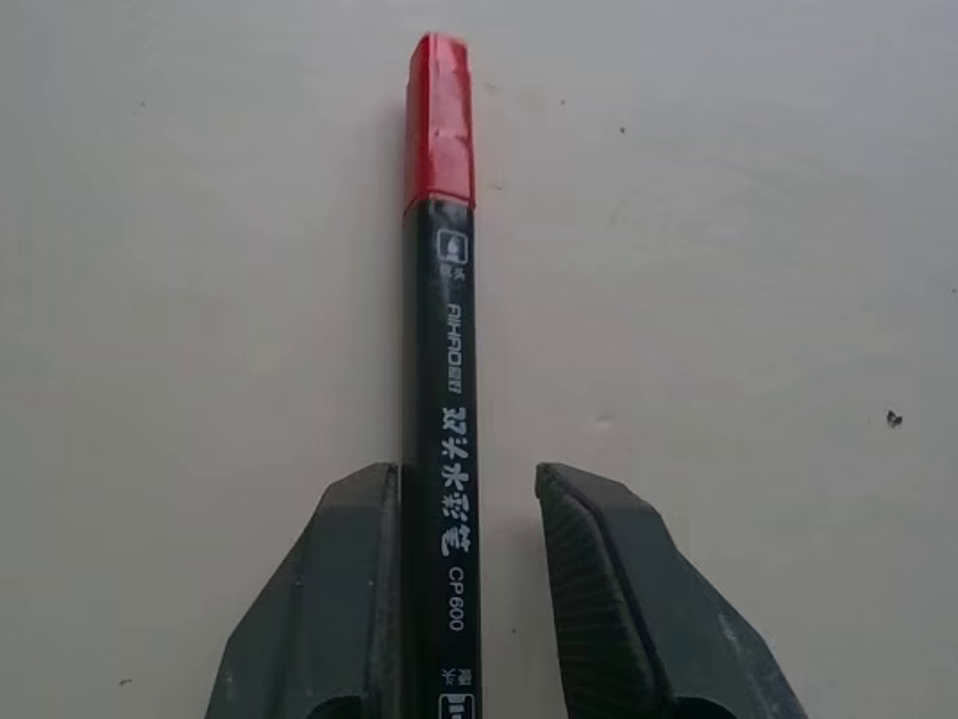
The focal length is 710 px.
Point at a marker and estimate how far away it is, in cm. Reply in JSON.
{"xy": [445, 446], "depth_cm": 9.8}
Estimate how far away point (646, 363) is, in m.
0.117
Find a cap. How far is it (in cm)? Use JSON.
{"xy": [442, 120], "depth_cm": 11.1}
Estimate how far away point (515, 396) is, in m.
0.112
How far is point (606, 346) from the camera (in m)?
0.116
